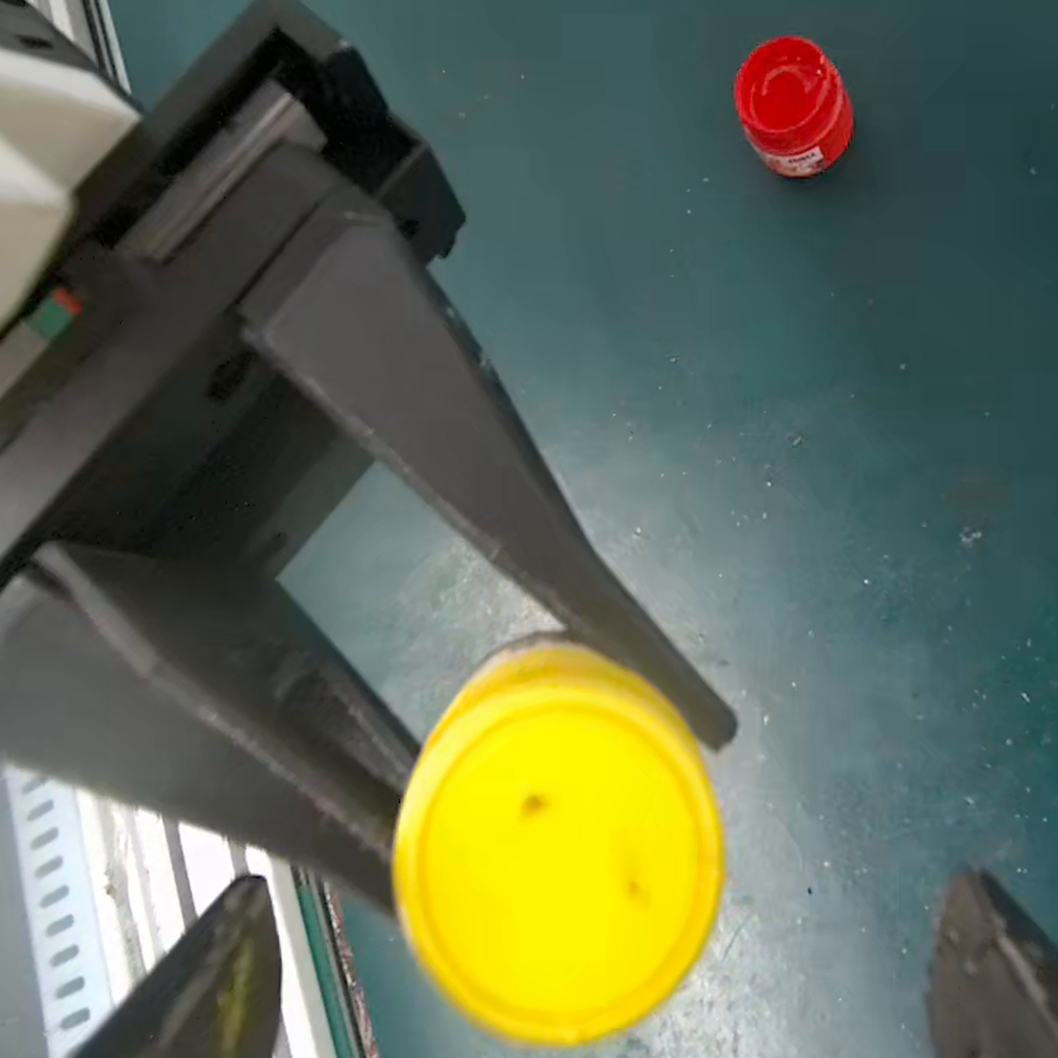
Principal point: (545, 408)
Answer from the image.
[request] Using a camera-centered coordinate system with x forward, y left, z up, where is the red paint jar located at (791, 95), in inches?
[reply] 11.8, -2.6, 3.4
[request] Taking the camera as the origin, where is the yellow lid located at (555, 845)? Express it as x, y, z in inches along x forward, y left, z up.
[reply] 3.6, 0.1, -1.6
